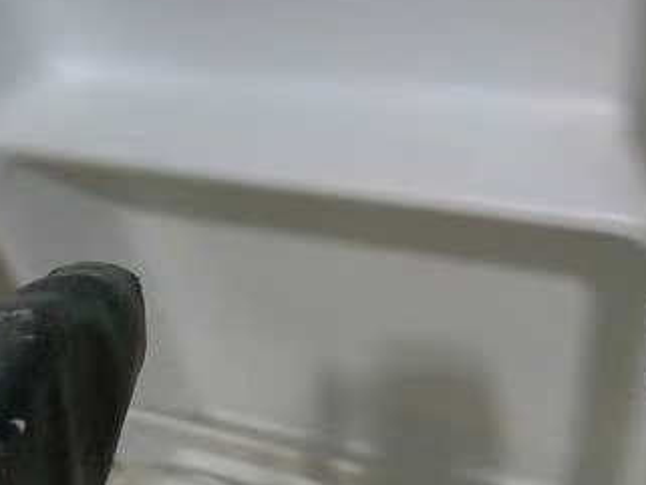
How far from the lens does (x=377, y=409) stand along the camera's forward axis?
1.638 ft

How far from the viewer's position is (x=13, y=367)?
0.235 ft

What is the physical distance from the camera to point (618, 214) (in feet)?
0.972

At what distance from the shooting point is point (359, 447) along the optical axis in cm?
53.4

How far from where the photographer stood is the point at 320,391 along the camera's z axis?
1.668ft

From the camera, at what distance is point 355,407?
19.95 inches

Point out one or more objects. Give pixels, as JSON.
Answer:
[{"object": "door shelf", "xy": [339, 157]}]

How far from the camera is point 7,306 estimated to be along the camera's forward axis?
0.273 ft

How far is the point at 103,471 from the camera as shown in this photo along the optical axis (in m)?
0.093

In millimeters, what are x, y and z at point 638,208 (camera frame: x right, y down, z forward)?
(116, -12, 298)

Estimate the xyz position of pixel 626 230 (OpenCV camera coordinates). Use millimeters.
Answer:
(112, -4, 299)
